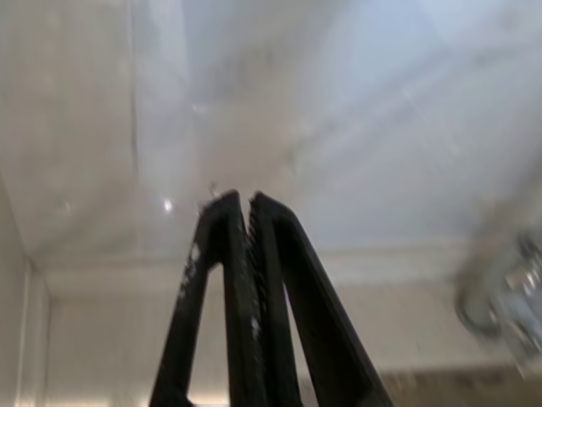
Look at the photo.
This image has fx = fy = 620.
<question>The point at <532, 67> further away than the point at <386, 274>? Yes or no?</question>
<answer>no</answer>
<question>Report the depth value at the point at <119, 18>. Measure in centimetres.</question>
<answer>37.0 cm</answer>
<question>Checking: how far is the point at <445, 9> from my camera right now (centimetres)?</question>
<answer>40.6 cm</answer>
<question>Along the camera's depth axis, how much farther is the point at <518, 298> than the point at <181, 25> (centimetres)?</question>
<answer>16.4 cm</answer>
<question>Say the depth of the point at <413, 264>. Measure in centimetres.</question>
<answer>59.3 cm</answer>
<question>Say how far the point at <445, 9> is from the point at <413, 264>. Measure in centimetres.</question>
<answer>25.9 cm</answer>
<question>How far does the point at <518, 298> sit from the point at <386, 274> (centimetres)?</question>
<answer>11.2 cm</answer>
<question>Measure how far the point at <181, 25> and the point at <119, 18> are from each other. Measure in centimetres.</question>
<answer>3.8 cm</answer>
